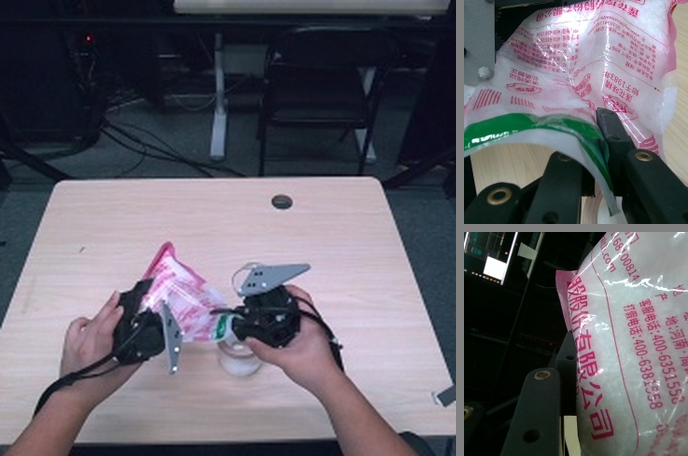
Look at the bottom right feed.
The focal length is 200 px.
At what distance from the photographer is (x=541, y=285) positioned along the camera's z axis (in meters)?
1.58

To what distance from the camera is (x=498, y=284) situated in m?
2.06

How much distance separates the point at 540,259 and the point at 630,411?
4.588ft

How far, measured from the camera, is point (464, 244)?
192.6 centimetres

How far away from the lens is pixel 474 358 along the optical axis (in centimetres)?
176.3

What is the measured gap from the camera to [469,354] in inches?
69.02

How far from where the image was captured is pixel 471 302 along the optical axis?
2.18m

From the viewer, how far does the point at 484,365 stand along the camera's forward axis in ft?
5.84

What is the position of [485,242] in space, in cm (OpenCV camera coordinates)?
(-78.8, -90.0, 191.6)

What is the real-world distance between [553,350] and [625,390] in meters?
1.73

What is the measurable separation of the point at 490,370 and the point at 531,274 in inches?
36.00

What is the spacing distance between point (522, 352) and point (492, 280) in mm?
865

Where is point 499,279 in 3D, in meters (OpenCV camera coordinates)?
(-0.718, -0.607, 2.034)

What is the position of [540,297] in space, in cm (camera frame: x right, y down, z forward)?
(-27.4, -36.3, 164.5)

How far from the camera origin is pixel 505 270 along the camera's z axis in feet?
6.54

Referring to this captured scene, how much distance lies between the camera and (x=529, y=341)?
171.0 cm
